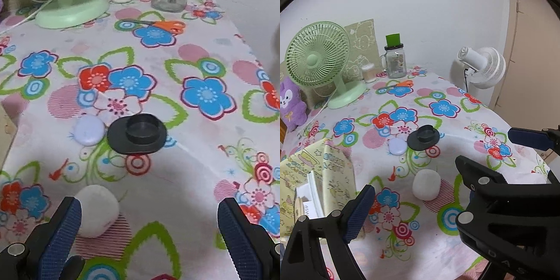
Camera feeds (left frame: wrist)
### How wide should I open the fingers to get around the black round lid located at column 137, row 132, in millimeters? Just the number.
48

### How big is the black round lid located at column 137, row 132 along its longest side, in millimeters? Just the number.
73

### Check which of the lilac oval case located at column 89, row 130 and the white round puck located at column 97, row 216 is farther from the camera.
lilac oval case

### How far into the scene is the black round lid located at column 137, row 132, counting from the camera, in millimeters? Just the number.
275

